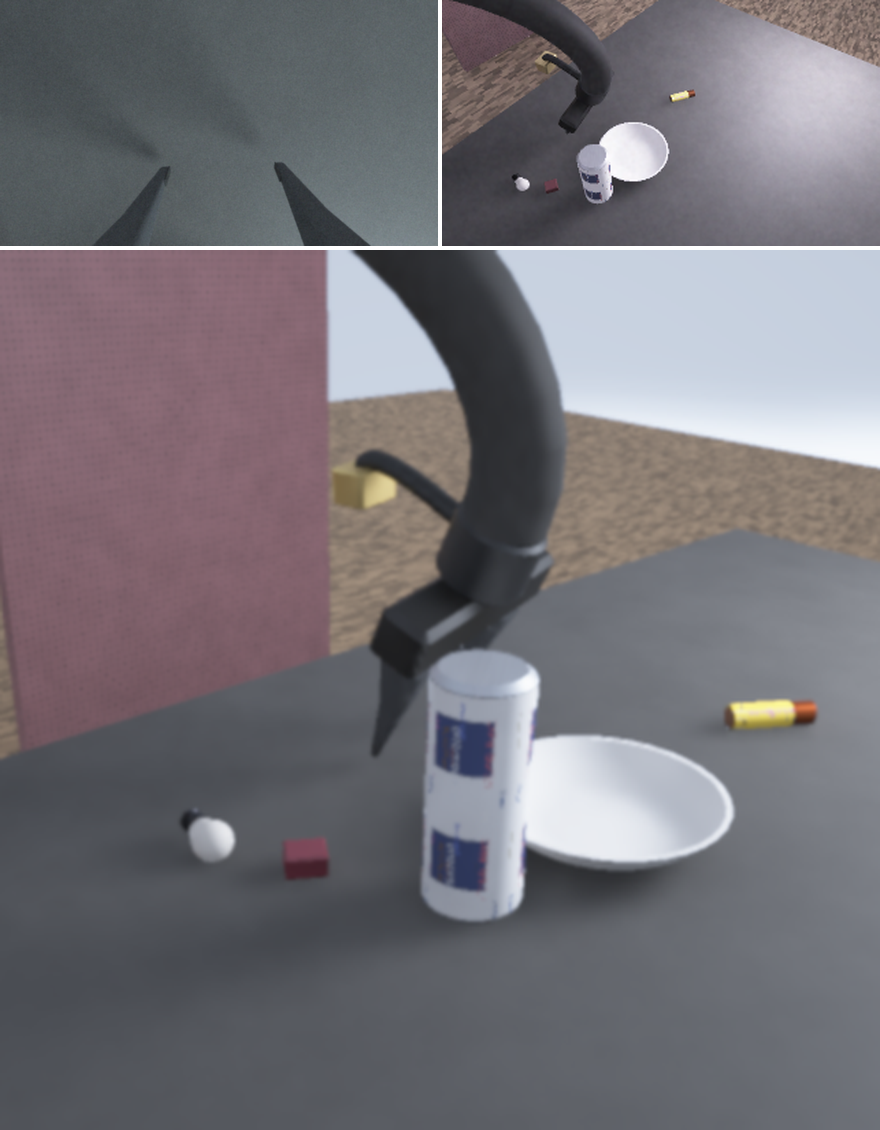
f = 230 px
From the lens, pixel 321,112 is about 17 cm away.
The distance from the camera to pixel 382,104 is 17 cm.
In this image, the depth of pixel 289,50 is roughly 17 cm.
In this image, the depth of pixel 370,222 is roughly 17 cm.
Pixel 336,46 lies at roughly 17 cm from the camera.
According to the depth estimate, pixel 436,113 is 18 cm from the camera.
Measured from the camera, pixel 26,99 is 16 cm away.
